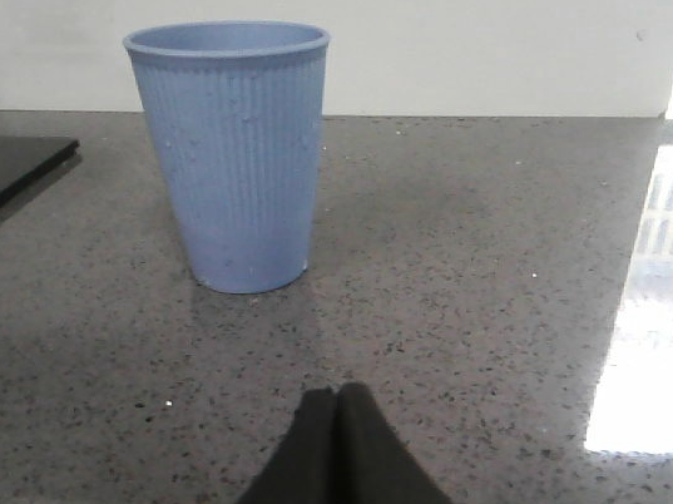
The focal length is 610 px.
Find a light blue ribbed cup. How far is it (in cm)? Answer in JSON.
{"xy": [231, 89], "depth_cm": 22.3}
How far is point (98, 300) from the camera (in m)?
0.28
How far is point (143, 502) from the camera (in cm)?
18.0
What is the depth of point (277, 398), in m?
0.22
